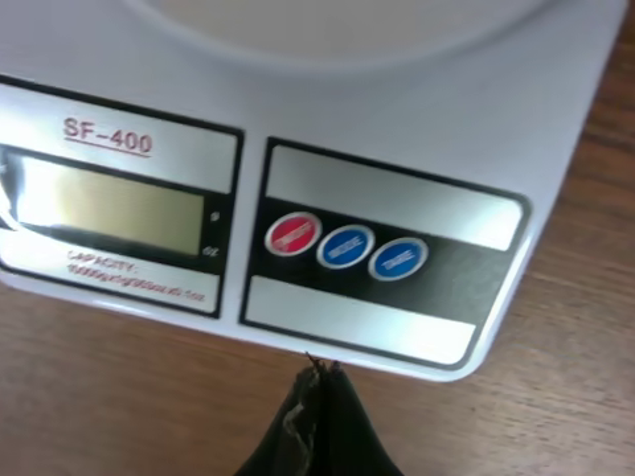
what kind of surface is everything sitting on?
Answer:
It's a brown surface that looks like wood.
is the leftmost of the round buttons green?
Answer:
No, it's red.
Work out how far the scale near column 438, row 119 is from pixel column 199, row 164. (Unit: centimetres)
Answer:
approximately 6 centimeters
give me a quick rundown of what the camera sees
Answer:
A white digital scale labelled SF-400 fills most of the view, with a blank display on the left and a panel of one red and two blue buttons on the right. It sits on a brown wood-look surface. The dark tip of the gripper pokes in at the bottom.
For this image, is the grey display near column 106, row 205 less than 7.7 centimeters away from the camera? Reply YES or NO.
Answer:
NO
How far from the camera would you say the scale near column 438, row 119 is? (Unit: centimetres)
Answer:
approximately 10 centimeters
